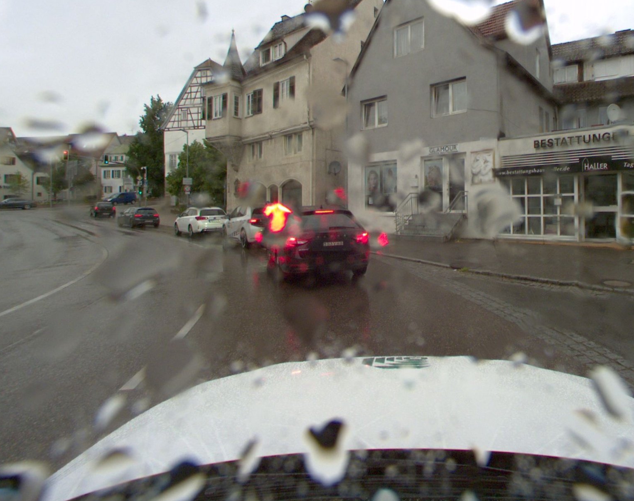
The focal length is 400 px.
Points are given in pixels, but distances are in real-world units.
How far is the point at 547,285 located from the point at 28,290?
33.1ft

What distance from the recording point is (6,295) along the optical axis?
29.3 ft

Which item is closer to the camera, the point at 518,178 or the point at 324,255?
the point at 324,255

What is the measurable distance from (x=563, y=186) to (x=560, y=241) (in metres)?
1.97

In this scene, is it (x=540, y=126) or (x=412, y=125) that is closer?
(x=412, y=125)

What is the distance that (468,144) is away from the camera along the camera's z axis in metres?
14.2

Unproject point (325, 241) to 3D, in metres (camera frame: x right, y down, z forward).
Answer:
(0.20, -0.17, 7.41)

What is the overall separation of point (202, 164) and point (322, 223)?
3550 cm

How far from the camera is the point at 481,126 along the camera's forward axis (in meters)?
13.8

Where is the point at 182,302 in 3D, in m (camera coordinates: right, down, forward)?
(-2.08, 0.79, 7.19)

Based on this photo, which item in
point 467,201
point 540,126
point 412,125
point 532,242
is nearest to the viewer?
point 532,242

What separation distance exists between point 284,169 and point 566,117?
58.5 feet

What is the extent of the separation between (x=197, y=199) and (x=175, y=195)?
2232 millimetres

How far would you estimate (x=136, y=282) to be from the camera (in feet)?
30.8

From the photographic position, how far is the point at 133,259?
530 inches

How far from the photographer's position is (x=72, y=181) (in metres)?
65.5

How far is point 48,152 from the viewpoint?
82.2 metres

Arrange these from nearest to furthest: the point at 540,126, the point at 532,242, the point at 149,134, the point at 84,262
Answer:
the point at 532,242, the point at 84,262, the point at 540,126, the point at 149,134

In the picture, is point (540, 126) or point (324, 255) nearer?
point (324, 255)

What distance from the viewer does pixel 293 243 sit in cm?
749

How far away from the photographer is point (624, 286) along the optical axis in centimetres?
622

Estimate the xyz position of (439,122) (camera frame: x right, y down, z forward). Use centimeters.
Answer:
(493, -502, 1514)

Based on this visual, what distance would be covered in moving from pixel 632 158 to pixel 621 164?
12.2 inches
